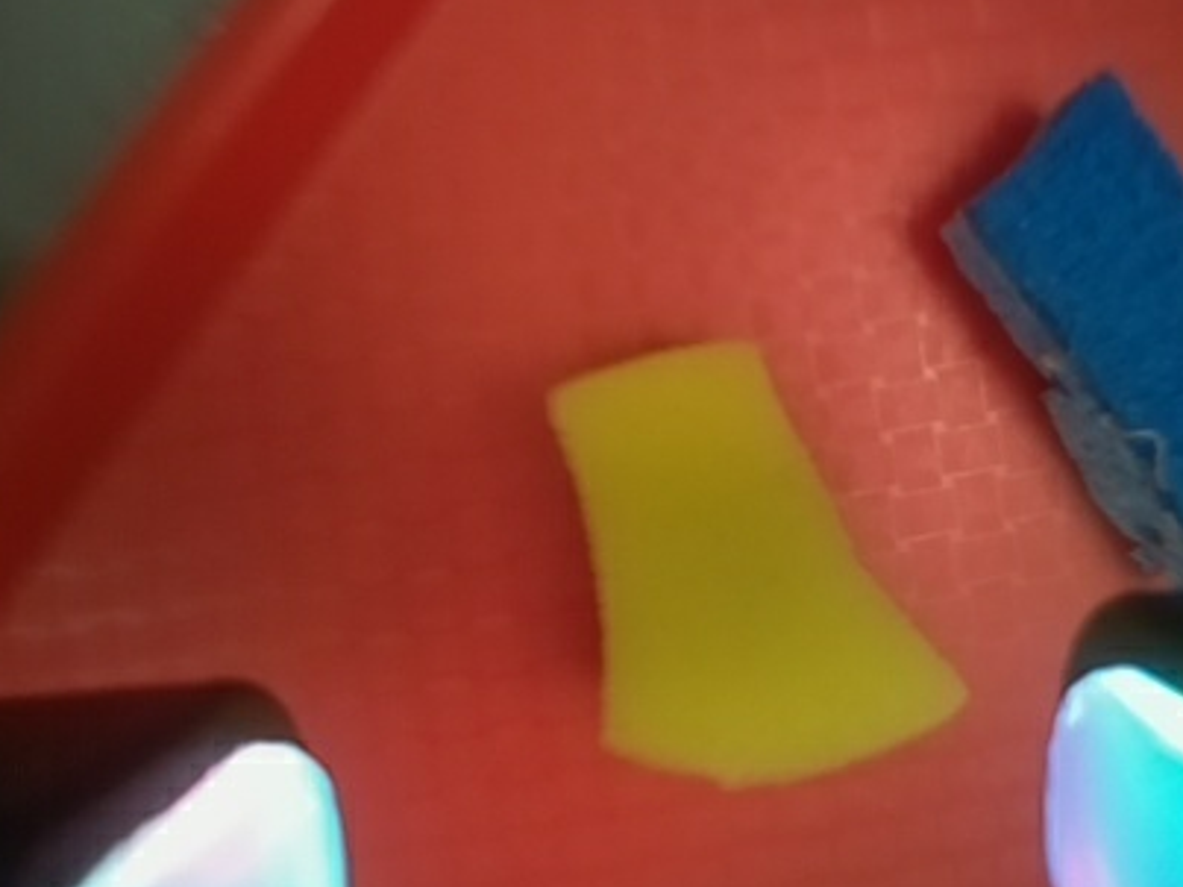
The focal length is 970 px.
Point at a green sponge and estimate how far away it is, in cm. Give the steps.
Pixel: (732, 571)
Opposite edges: (672, 349), (803, 776)
Span in the image = √((803 - 672)² + (776 - 349)²) = 447 px
Physical span ≈ 5.1 cm
Distance from the camera = focal length × physical span / span in the image = 970 × 5.1 / 447 = 11.1 cm
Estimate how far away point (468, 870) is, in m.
0.14
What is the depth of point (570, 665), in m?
0.14
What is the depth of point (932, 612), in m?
0.14
